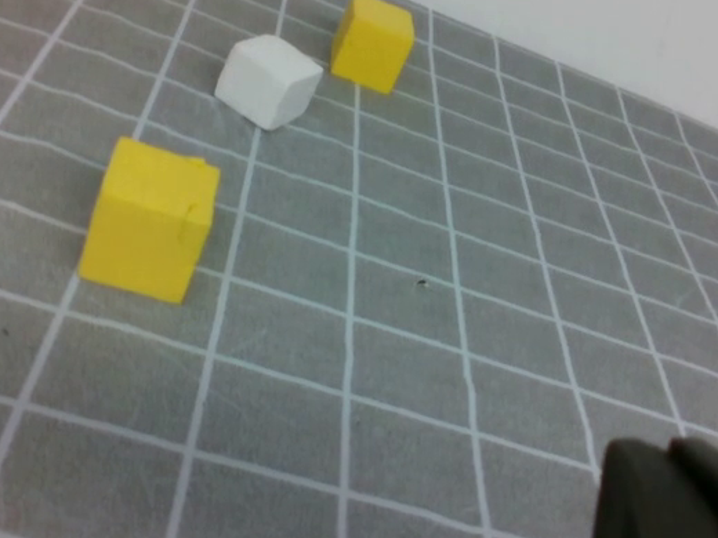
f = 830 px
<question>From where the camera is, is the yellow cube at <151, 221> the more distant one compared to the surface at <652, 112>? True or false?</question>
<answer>false</answer>
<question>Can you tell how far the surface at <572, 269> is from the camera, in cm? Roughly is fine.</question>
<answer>39</answer>
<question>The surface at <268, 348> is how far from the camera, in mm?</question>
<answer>277</answer>
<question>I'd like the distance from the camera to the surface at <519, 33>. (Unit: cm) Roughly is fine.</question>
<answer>57</answer>
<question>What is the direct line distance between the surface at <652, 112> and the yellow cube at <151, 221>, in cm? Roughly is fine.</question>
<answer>44</answer>
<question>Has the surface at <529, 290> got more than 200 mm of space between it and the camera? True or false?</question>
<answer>true</answer>
